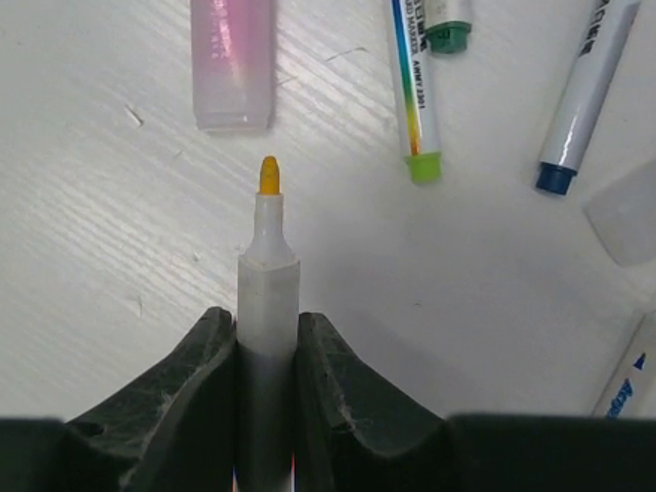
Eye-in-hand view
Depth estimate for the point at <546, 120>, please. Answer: The point at <546, 120> lies at roughly 17.9cm from the camera.
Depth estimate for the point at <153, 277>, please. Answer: The point at <153, 277> lies at roughly 19.1cm from the camera.
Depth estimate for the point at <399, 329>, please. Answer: The point at <399, 329> lies at roughly 18.9cm from the camera.
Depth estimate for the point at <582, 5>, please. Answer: The point at <582, 5> lies at roughly 17.4cm from the camera.
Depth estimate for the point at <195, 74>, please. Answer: The point at <195, 74> lies at roughly 17.2cm from the camera.
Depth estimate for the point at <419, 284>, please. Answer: The point at <419, 284> lies at roughly 18.6cm from the camera.
